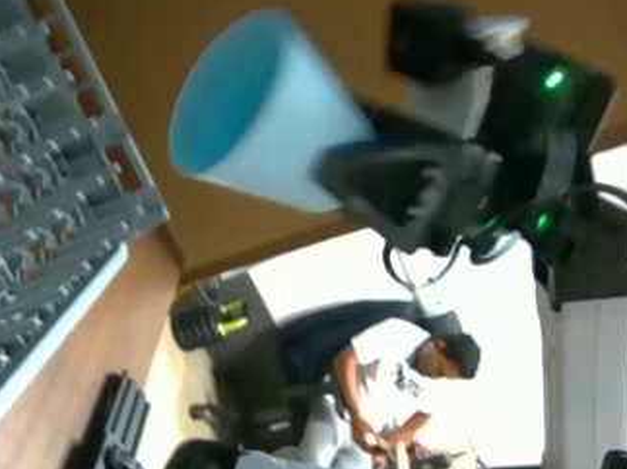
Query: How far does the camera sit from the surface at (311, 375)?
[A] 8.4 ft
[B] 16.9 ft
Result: A
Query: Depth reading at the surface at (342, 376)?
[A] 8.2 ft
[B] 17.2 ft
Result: A
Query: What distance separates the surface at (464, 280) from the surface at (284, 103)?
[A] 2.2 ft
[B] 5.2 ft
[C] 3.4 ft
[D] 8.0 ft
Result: D
